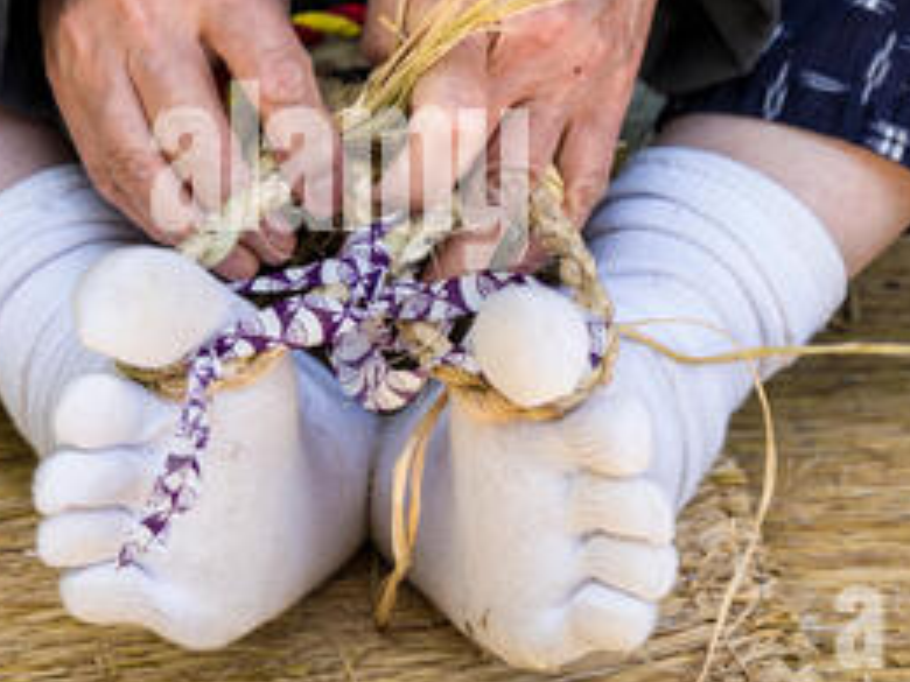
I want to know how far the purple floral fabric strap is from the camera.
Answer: 821 millimeters
